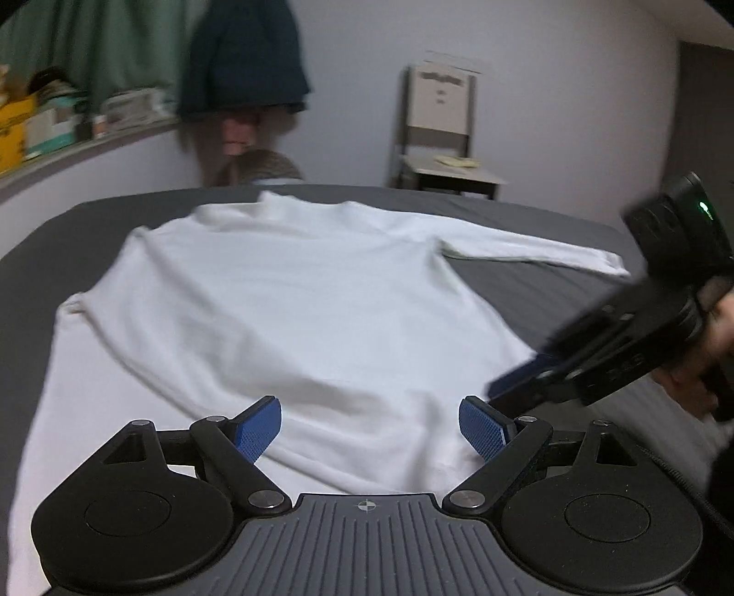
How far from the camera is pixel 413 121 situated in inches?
63.01

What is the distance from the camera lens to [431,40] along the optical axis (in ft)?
4.503

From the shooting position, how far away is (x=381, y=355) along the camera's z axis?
0.914 feet

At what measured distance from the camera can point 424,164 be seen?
1476 millimetres

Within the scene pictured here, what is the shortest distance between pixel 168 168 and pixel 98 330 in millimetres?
1261

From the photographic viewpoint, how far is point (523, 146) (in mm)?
1757

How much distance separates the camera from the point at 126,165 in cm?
85.1

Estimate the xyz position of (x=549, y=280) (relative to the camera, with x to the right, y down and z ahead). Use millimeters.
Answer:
(264, -55, 438)

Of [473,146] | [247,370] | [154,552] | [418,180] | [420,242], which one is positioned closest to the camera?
[154,552]

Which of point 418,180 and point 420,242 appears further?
point 418,180

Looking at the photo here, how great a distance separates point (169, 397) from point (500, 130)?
2.111 metres

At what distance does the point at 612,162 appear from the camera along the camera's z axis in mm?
1837

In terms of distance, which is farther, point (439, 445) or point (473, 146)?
point (473, 146)

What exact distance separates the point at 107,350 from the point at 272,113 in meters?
1.703

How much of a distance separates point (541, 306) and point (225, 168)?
5.453 feet

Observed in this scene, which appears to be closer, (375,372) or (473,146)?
(375,372)

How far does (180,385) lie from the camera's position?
0.227 m

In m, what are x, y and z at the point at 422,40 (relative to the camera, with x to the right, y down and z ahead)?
(0.310, -1.490, 1.370)

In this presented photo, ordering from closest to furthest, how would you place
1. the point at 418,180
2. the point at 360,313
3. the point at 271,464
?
the point at 271,464, the point at 360,313, the point at 418,180

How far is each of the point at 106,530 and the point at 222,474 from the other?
0.103 feet

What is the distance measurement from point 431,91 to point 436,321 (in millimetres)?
1734

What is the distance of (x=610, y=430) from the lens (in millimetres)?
76

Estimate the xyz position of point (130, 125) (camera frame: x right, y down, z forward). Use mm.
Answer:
(-918, -760, 957)
